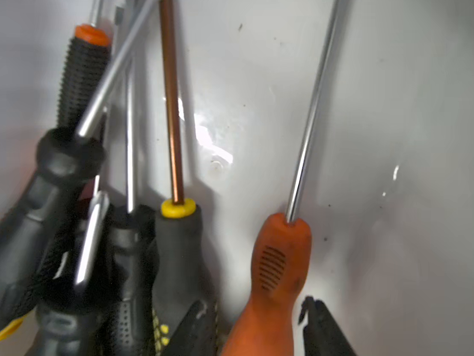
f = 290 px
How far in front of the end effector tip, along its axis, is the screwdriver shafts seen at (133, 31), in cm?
4 cm.
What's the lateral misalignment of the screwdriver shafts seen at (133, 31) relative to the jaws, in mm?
40 mm to the left.
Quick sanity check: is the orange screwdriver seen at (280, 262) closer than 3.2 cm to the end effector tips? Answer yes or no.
Yes.
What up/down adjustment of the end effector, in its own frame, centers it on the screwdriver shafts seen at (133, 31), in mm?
80 mm up.
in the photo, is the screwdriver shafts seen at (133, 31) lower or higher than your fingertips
Higher.
